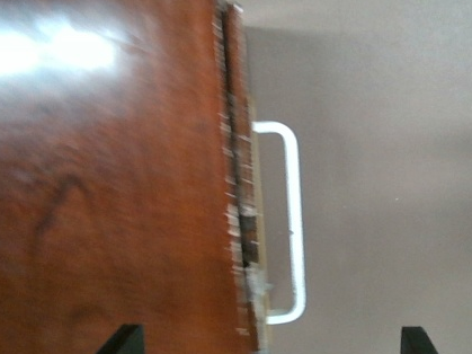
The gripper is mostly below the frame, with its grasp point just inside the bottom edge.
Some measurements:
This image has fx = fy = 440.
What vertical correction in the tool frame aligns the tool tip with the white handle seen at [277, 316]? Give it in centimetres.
12.8 down
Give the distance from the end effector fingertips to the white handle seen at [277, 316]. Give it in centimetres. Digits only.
37.9
